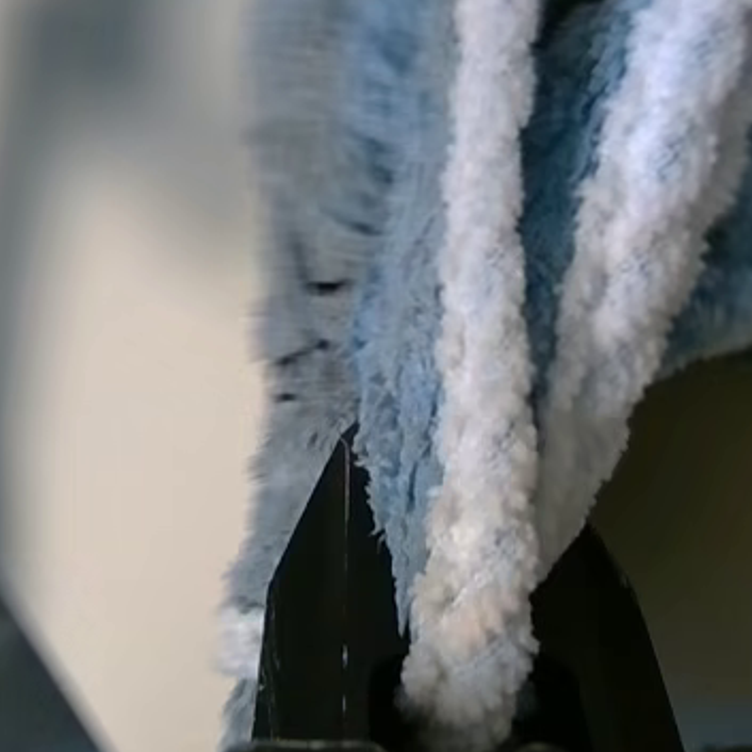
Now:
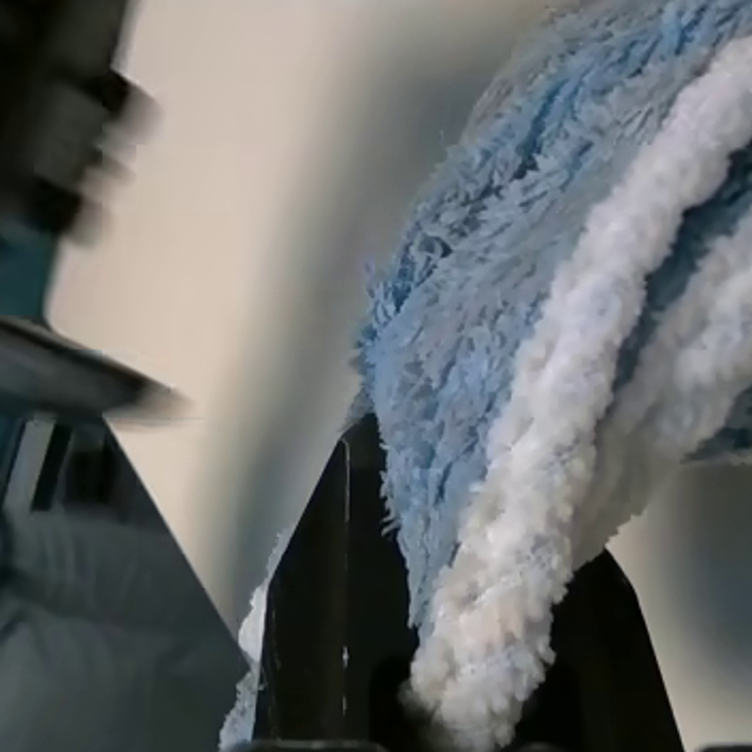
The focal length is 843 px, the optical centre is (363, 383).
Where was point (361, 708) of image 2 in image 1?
on the gripper
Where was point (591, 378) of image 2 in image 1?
moved
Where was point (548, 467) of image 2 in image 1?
moved
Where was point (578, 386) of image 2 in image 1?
moved
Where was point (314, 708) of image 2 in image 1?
on the gripper
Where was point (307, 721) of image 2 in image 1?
on the gripper
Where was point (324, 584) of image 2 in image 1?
on the gripper
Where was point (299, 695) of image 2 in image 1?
on the gripper
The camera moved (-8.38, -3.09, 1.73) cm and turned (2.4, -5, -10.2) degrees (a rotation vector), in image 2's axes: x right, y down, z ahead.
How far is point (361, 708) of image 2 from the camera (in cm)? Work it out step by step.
Match in image 1: it moves with the camera, so can't triangulate
Depth ≈ 7.2 cm
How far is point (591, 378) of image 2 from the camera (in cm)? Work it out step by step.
Match in image 1: it moved, so can't triangulate
Depth ≈ 7.1 cm
